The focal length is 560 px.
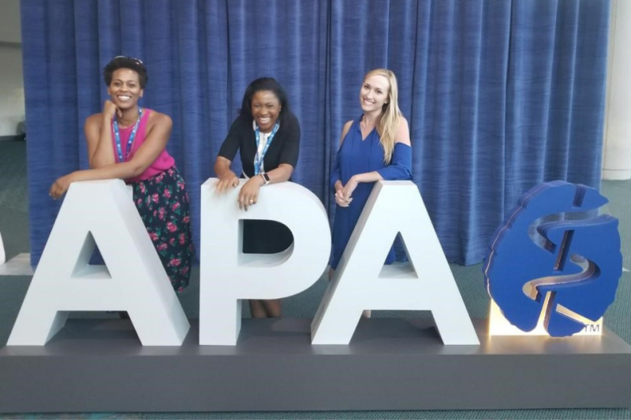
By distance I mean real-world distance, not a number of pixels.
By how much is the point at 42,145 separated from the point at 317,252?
2452 millimetres

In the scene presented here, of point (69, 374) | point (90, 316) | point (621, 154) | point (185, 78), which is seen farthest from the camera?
point (621, 154)

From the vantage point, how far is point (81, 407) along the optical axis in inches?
68.9

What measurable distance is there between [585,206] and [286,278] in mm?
962

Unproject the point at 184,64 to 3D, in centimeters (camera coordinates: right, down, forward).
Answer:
(-78, -87, 337)

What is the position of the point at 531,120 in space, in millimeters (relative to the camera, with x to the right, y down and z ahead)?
(1384, -577, 3621)

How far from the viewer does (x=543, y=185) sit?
1.78 metres

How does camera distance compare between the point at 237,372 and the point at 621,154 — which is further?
the point at 621,154

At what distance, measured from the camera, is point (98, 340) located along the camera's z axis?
5.99 ft

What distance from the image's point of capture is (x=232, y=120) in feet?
11.7

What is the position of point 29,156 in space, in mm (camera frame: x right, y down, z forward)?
(-1748, -328, 3449)

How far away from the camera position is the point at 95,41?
3.38 meters

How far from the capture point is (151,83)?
3.43 metres

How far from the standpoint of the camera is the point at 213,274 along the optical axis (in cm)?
177

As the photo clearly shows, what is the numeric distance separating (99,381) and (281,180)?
0.85m

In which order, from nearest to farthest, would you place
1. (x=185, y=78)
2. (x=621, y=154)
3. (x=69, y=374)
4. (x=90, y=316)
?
(x=69, y=374) < (x=90, y=316) < (x=185, y=78) < (x=621, y=154)

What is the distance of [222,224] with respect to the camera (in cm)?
174

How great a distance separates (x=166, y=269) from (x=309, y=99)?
169 cm

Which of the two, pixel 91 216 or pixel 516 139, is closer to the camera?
pixel 91 216

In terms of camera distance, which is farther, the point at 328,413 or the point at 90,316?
the point at 90,316

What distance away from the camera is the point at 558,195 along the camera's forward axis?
1.74m

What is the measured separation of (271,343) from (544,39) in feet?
8.96

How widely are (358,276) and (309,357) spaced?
0.29m
